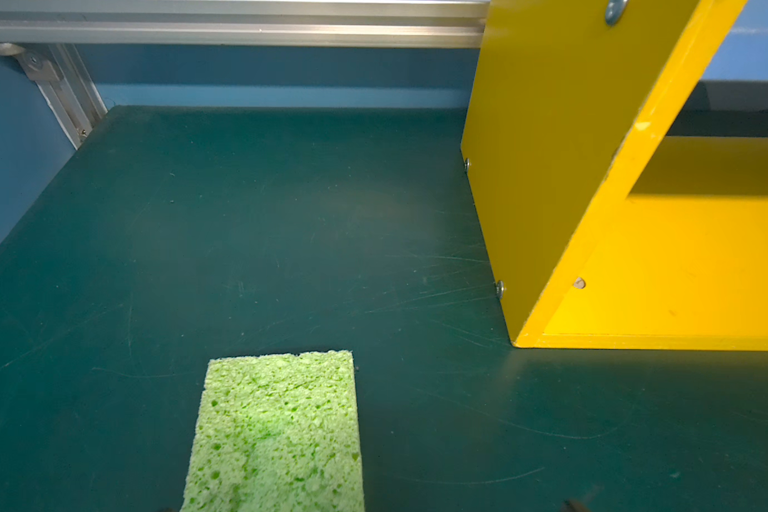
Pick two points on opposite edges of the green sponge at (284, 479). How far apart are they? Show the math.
Actual span ≈ 7.1 cm
Edge pixels: (186, 482), (361, 477)
Span in pixels = √((361 - 186)² + (482 - 477)²) = 175 px
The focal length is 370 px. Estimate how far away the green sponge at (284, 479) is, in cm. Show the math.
Distance = focal length × actual span / span in pixels = 370 × 7.1 / 175 = 15.0 cm
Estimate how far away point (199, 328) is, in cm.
21.6
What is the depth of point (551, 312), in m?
0.188
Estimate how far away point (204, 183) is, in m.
0.299
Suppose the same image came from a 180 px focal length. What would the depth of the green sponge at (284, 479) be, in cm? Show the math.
Distance = focal length × actual span / span in pixels = 180 × 7.1 / 175 = 7.3 cm
